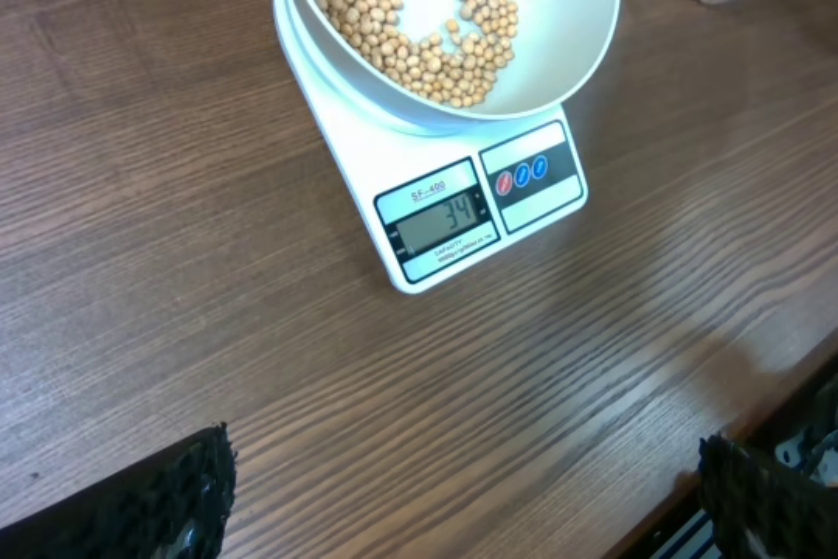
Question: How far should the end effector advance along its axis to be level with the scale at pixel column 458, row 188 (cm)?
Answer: 22.4

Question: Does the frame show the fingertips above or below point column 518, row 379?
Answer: Below.

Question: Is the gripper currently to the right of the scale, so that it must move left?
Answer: Yes.

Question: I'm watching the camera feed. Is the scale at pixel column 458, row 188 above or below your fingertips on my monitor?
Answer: Above.

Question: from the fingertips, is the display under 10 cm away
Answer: No.

